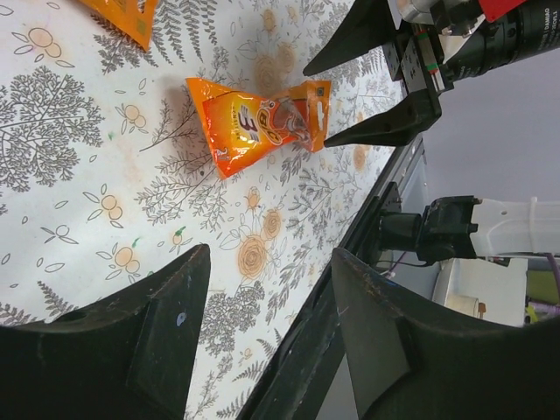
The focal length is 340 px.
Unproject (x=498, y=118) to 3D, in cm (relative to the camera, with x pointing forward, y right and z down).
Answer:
(63.3, 42.0, -17.6)

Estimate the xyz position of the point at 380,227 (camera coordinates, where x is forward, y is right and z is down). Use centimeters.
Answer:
(55.2, 17.2, 2.2)

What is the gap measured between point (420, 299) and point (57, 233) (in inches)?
7.52

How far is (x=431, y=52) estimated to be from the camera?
237 mm

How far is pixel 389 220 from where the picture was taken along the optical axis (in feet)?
1.783

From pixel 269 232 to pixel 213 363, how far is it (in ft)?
0.427

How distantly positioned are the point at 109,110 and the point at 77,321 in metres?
0.179

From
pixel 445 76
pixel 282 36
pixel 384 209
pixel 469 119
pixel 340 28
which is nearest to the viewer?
pixel 445 76

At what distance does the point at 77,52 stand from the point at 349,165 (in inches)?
14.11

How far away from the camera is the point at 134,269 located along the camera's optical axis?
0.755 feet

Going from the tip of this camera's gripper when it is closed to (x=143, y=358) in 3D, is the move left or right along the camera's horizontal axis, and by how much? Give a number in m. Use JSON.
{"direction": "left", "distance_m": 0.027}

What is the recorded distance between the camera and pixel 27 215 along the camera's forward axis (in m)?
0.181

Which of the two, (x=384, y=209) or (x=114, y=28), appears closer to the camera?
(x=114, y=28)

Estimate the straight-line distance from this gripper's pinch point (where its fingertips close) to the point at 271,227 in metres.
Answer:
0.197

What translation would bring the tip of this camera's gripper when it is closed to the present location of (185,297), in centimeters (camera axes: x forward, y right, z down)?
(-4.0, -2.7, 0.9)

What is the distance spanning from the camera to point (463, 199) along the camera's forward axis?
0.480 meters

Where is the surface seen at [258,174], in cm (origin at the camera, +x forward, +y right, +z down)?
(32.6, -1.4, -3.7)

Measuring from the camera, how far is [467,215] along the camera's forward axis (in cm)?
45.9

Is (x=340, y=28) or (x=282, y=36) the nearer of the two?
(x=340, y=28)

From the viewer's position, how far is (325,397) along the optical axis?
45.1cm

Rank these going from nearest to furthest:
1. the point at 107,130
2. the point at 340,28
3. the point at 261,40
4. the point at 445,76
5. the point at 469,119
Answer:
the point at 107,130, the point at 445,76, the point at 340,28, the point at 261,40, the point at 469,119

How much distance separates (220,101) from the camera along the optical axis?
0.244 m

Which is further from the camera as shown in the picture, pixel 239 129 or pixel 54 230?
pixel 239 129

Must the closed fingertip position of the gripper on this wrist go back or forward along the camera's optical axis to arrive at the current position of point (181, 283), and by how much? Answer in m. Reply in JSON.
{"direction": "back", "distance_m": 0.044}

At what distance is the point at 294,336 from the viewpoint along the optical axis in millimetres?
390

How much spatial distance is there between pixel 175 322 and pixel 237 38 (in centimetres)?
27.0
